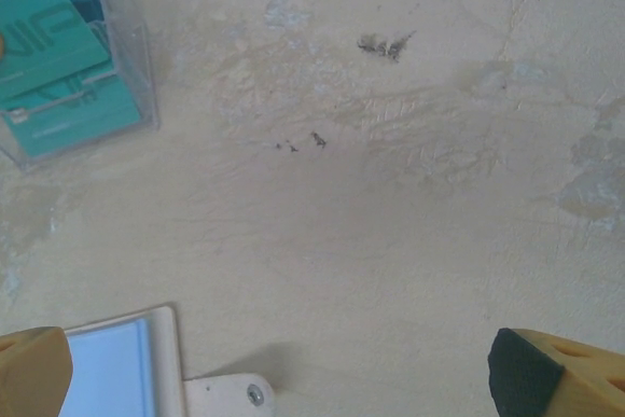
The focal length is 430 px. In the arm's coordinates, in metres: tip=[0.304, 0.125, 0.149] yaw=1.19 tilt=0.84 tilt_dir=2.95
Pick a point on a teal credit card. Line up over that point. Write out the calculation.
Teal credit card: at (51, 44)
Where the gripper would land: (337, 351)
Gap right in the picture: about -0.142 m
Gap up in the picture: about 0.156 m
Picture right, in the arm's axes = (cos(yaw), sin(yaw)) = (cos(1.19), sin(1.19)) = (0.372, 0.928)
Picture up, in the arm's axes = (-sin(yaw), cos(yaw)) = (-0.928, 0.372)
Move = gap right * picture right + gap up * picture up = -0.142 * (0.372, 0.928) + 0.156 * (-0.928, 0.372) = (-0.198, -0.074) m
Target = tip + move = (0.304, 0.125) + (-0.198, -0.074) = (0.106, 0.051) m
Length of the move = sqrt((-0.198)^2 + (-0.074)^2) = 0.211 m
Lined up already (within 0.02 m)? 0.211 >= 0.02, so no
